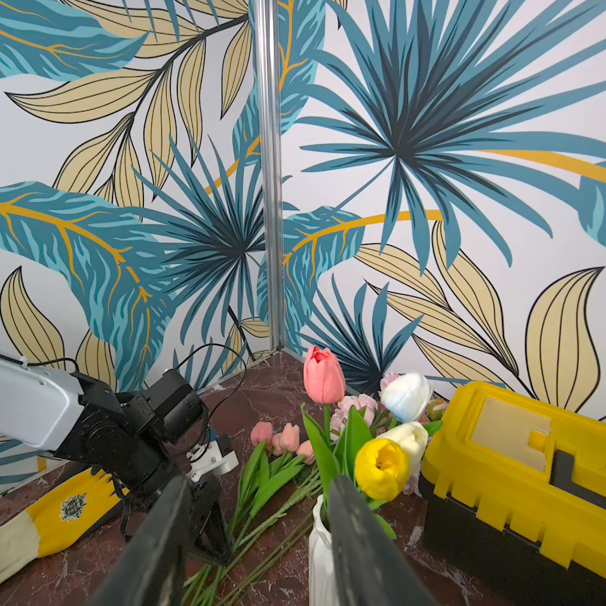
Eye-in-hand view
If I crop the image to keep only what lies left of the gripper, will the white vase still be in the crop? -> no
Would moving the gripper right in the camera's view bring it closer to the white vase? -> yes
